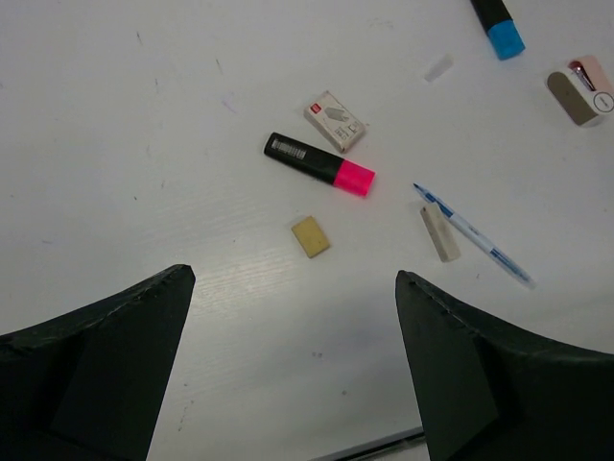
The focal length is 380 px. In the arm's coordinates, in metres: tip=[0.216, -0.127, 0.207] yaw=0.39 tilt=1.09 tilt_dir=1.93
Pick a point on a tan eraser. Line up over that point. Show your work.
Tan eraser: pixel (312, 239)
Going straight down, the gripper lands at: (289, 296)
Error right in the image ~ 0.019 m
Error up in the image ~ 0.049 m
Image right, in the arm's axes = (cos(yaw), sin(yaw)) = (cos(0.39), sin(0.39)) = (0.925, 0.380)
Image up, in the arm's axes = (-sin(yaw), cos(yaw)) = (-0.380, 0.925)
Move = error right * image right + error up * image up = 0.019 * (0.925, 0.380) + 0.049 * (-0.380, 0.925) = (-0.001, 0.053) m
New position = tip + move = (0.216, -0.127) + (-0.001, 0.053) = (0.215, -0.074) m
Distance to move = sqrt((-0.001)**2 + 0.053**2) = 0.053 m
Lined up already (within 0.02 m)? 0.053 >= 0.02, so no
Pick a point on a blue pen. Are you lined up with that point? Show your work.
Blue pen: pixel (457, 221)
Going straight down, the gripper lands at: (289, 296)
Error right in the image ~ 0.155 m
Error up in the image ~ 0.069 m
Image right, in the arm's axes = (cos(yaw), sin(yaw)) = (cos(0.39), sin(0.39)) = (0.925, 0.380)
Image up, in the arm's axes = (-sin(yaw), cos(yaw)) = (-0.380, 0.925)
Move = error right * image right + error up * image up = 0.155 * (0.925, 0.380) + 0.069 * (-0.380, 0.925) = (0.117, 0.123) m
New position = tip + move = (0.216, -0.127) + (0.117, 0.123) = (0.333, -0.004) m
Distance to move = sqrt(0.117**2 + 0.123**2) = 0.170 m
Lined up (within 0.02 m)? 0.170 >= 0.02, so no
